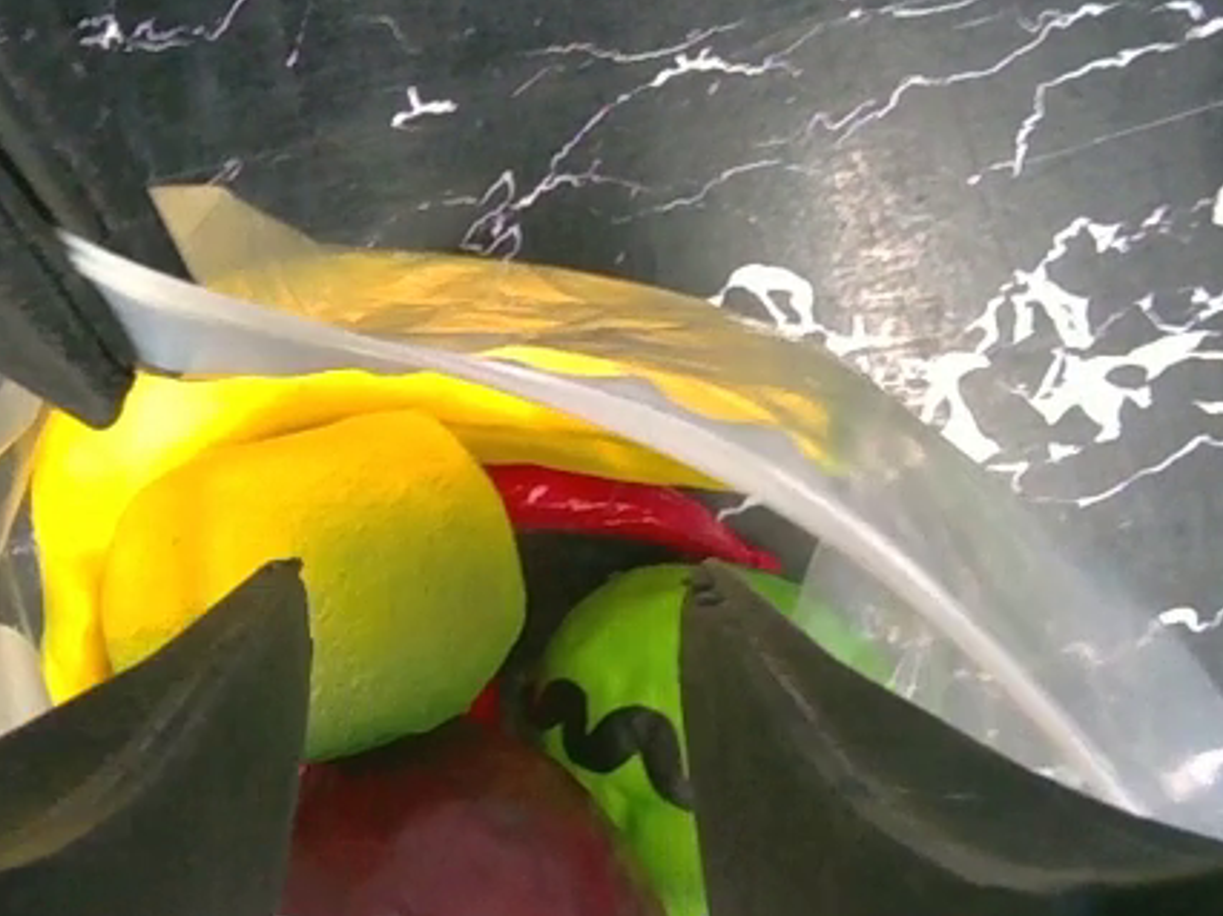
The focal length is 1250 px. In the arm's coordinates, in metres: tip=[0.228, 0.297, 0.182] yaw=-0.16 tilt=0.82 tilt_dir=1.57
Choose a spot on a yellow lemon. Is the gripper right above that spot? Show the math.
Yellow lemon: at (357, 495)
Spot straight below the gripper: (590, 464)
Gap right in the image ≈ -0.035 m
Gap up in the image ≈ 0.001 m
Image right, in the arm's axes = (cos(yaw), sin(yaw)) = (cos(-0.16), sin(-0.16)) = (0.987, -0.159)
Image up, in the arm's axes = (-sin(yaw), cos(yaw)) = (0.159, 0.987)
Move = gap right × image right + gap up × image up = -0.035 × (0.987, -0.159) + 0.001 × (0.159, 0.987) = (-0.034, 0.007) m
Goal = tip + move = (0.228, 0.297) + (-0.034, 0.007) = (0.194, 0.304) m
Length of the move = √((-0.034)² + 0.007²) = 0.035 m
Lined up (within 0.02 m)? 0.035 ≥ 0.02, so no
